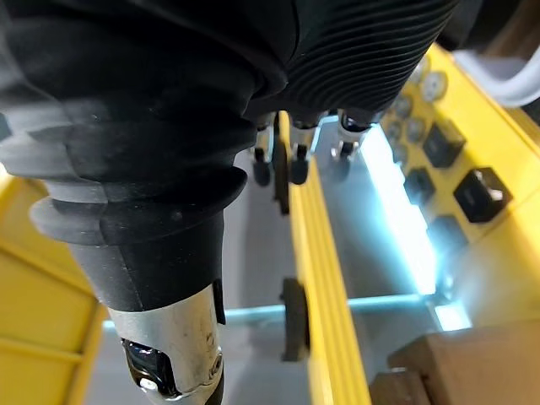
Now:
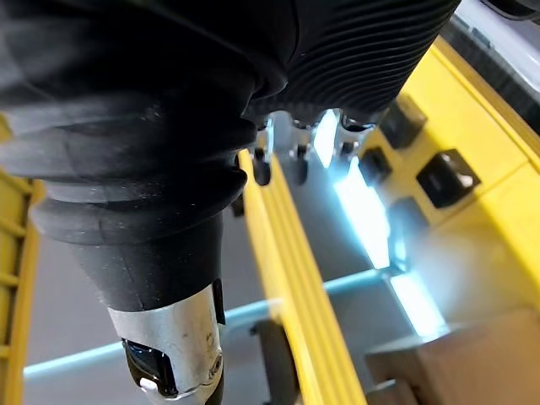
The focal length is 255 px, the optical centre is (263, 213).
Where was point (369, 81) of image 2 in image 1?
on the gripper
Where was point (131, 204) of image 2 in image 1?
on the gripper
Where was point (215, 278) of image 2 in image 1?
on the gripper
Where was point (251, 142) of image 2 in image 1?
on the gripper
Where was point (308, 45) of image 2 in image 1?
on the gripper
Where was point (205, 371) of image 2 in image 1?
on the gripper
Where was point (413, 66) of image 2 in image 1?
on the gripper
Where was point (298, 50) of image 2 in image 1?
on the gripper
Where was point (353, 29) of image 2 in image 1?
on the gripper
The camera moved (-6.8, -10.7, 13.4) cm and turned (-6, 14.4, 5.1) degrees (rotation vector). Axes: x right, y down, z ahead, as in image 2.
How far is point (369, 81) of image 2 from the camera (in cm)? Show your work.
Same point in image 1: it moves with the camera, so can't triangulate
Estimated depth ~ 8.6 cm
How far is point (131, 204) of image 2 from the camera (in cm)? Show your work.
Same point in image 1: it moves with the camera, so can't triangulate
Estimated depth ~ 5.8 cm
